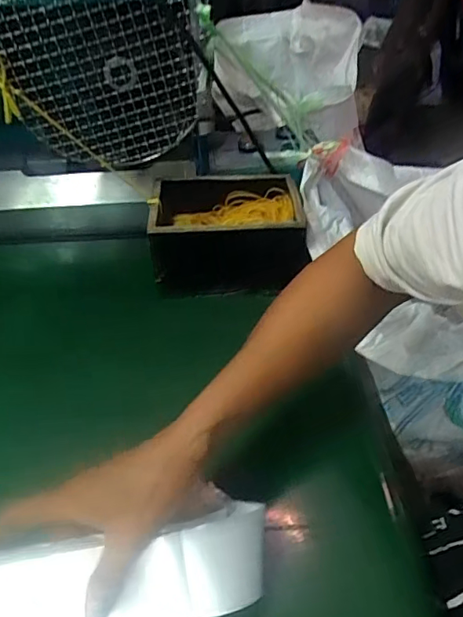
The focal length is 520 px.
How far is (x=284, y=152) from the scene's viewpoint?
0.611 meters

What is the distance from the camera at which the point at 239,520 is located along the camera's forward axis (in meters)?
0.365

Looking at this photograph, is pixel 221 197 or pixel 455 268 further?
pixel 221 197

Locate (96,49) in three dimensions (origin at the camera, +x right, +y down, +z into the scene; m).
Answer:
(-0.128, -0.247, 0.487)

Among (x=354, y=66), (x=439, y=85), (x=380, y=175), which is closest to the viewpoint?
(x=380, y=175)

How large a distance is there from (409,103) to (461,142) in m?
0.327

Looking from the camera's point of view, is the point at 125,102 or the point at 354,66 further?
the point at 354,66

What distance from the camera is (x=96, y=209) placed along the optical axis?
66.7cm

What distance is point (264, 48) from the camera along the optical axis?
830 millimetres

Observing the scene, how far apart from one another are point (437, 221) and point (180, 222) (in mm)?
338

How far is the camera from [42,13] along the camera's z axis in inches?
9.36

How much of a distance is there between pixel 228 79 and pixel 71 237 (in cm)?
29.0

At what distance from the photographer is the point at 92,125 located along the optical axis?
542mm

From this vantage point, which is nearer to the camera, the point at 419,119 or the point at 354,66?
the point at 354,66

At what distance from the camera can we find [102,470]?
1.140 ft

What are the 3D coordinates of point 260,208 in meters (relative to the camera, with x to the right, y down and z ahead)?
(0.035, -0.121, 0.619)

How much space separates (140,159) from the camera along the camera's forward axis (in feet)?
1.924

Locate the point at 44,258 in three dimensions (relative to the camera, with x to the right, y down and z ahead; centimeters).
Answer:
(-25.6, -6.9, 70.1)

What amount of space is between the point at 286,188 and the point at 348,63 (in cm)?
20.0

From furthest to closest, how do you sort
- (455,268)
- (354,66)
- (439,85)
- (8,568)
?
(439,85) > (354,66) > (8,568) > (455,268)

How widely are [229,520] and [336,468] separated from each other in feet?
0.517

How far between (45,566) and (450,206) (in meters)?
0.363

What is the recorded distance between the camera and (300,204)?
23.27 inches
